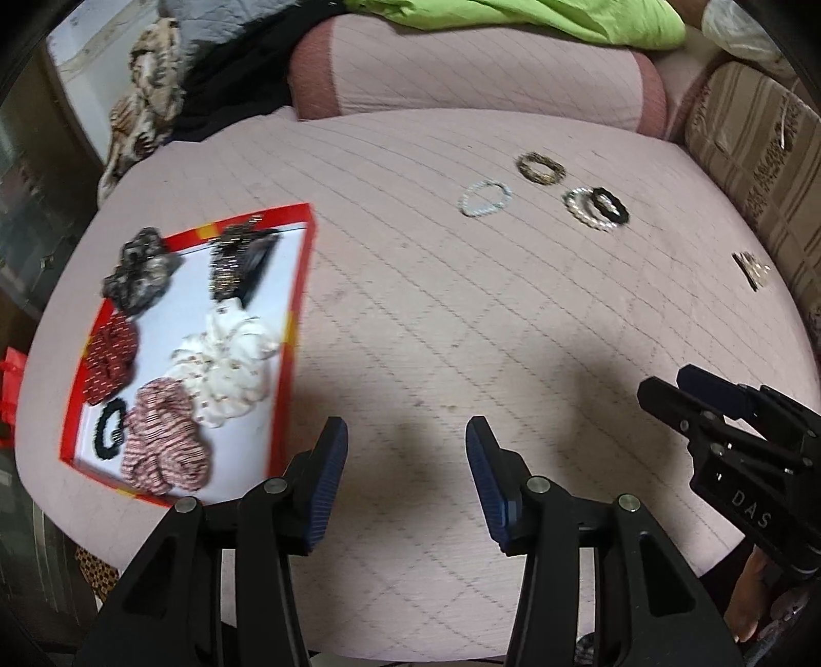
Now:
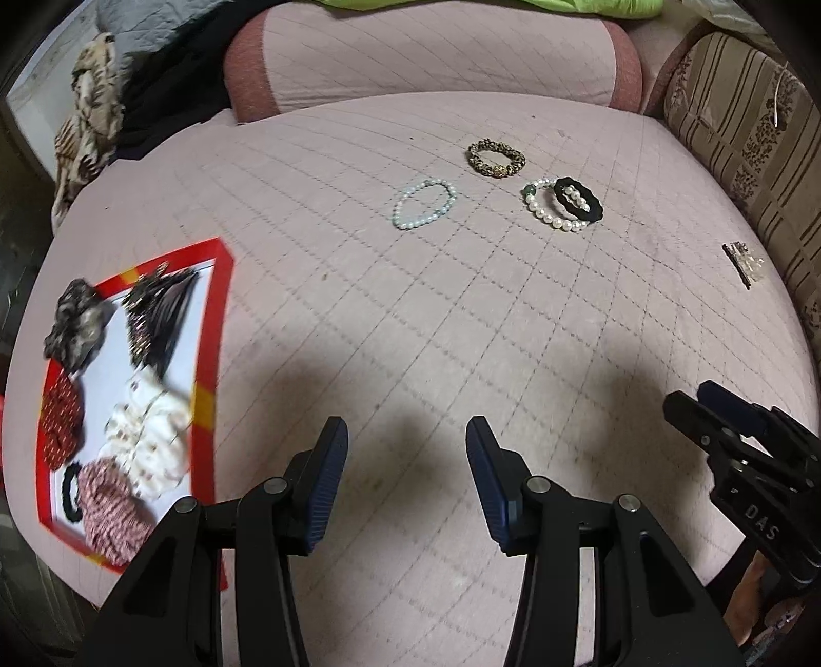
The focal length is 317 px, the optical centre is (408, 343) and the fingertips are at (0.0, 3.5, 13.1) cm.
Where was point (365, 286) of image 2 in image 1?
[440, 254]
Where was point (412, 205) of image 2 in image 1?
[475, 198]
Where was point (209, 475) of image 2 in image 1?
[285, 404]
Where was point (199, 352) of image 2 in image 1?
[291, 289]
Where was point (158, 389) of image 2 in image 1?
[248, 315]
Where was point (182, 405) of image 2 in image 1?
[269, 332]
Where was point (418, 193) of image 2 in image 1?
[480, 190]
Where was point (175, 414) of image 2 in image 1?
[263, 338]
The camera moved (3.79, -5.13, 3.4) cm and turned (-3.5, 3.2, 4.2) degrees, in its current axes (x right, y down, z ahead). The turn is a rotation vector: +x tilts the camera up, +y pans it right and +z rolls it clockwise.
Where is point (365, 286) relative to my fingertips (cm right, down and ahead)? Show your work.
Same point in image 1: (440, 254)
Lens distortion: small
With the camera's turn undone = (440, 254) rotated by (3.5, -3.2, -4.2) degrees = (415, 232)
Shift in y = 232 - 286 = -54 px
Pixels from centre = 232 - 343 = -111 px
Depth = (focal length * move down - pixels from centre * move ahead) / shift = (317 * (-5.13) - (-111) * 3.4) / (-54) = (-1626.21 - (-377.4)) / (-54) = -1248.81 / (-54) = 23.1 cm
Right of the camera ≈ -3.2 cm
Down from the camera ≈ -4.3 cm
From the fingertips = (right, down, depth) - fingertips = (-3.2, -4.3, 23.1) - (0.0, 3.5, 13.1) = (-3.2, -7.8, 10.0) cm
Between the fingers? no
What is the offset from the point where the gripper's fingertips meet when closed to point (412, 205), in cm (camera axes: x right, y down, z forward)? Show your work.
Same point in image 1: (475, 198)
Lens distortion: too large to triangulate
Estimated depth ≈ 25.7 cm
Right of the camera ≈ 0.3 cm
Down from the camera ≈ -12.0 cm
From the fingertips = (right, down, depth) - fingertips = (0.3, -12.0, 25.7) - (0.0, 3.5, 13.1) = (0.3, -15.5, 12.6) cm
Between the fingers? no
